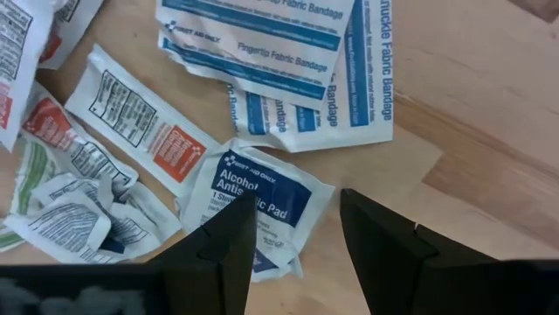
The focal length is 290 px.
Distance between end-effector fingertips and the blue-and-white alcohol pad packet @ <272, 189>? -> ~1.5 centimetres
